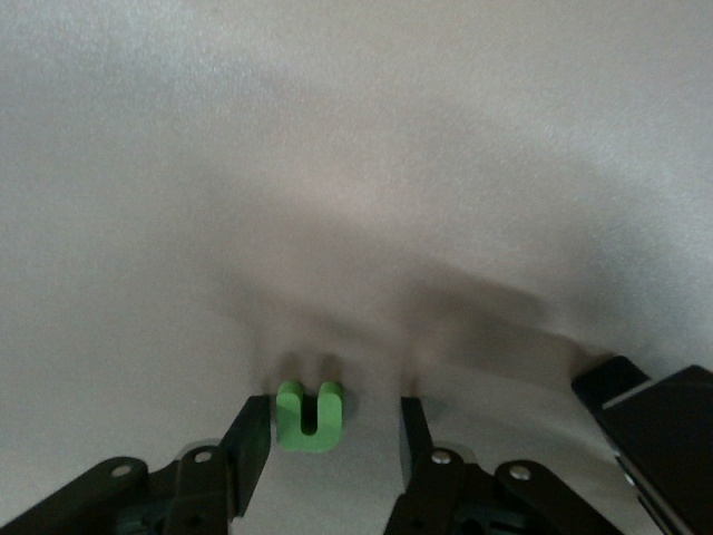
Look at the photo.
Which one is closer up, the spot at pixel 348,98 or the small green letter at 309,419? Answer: spot at pixel 348,98
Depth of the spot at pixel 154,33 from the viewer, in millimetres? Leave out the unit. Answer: 127
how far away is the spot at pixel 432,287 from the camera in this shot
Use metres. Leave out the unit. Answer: 0.145
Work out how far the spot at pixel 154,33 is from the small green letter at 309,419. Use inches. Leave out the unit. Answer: 5.3
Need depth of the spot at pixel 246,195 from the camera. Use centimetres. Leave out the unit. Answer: 13.8
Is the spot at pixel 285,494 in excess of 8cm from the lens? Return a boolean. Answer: true
